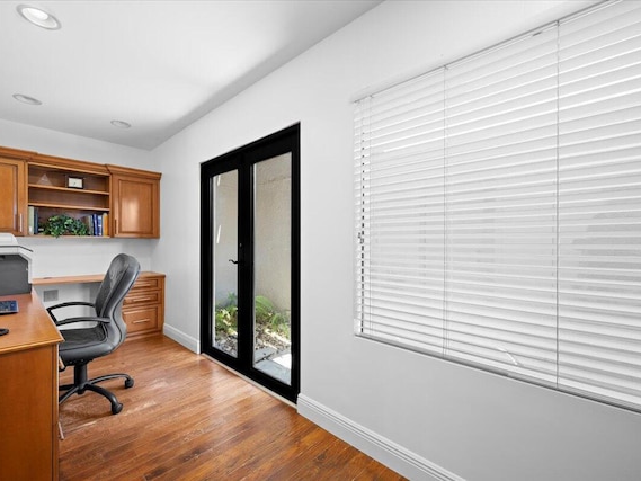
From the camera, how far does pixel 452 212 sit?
5.07 feet

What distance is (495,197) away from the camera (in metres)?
1.42

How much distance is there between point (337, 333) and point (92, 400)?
81.2 inches

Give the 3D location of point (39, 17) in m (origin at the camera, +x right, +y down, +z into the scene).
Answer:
(-1.76, -1.39, 1.88)

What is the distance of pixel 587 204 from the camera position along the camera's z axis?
47.4 inches

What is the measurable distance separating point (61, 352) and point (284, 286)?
5.24 feet

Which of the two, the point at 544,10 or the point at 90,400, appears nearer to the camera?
the point at 544,10

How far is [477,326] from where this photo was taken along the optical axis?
1.46 metres

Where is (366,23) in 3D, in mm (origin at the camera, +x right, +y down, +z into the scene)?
(275, -1314, 1893)

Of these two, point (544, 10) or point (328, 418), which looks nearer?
point (544, 10)

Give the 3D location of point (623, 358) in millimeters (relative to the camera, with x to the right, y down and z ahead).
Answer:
(1067, 418, 1142)

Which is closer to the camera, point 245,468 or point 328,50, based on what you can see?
point 245,468

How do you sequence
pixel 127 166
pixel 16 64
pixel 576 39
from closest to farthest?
pixel 576 39 → pixel 16 64 → pixel 127 166

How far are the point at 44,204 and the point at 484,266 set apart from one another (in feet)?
14.8

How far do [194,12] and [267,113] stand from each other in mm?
854

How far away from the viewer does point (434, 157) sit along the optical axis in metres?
1.61

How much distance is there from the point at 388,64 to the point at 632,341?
1664 mm

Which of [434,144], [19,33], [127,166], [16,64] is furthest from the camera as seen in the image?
[127,166]

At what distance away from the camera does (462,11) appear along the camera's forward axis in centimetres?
151

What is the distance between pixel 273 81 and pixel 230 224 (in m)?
1.41

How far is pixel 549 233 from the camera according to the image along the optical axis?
1.29 meters

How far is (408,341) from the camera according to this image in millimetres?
1720

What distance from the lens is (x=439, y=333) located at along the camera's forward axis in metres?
1.59
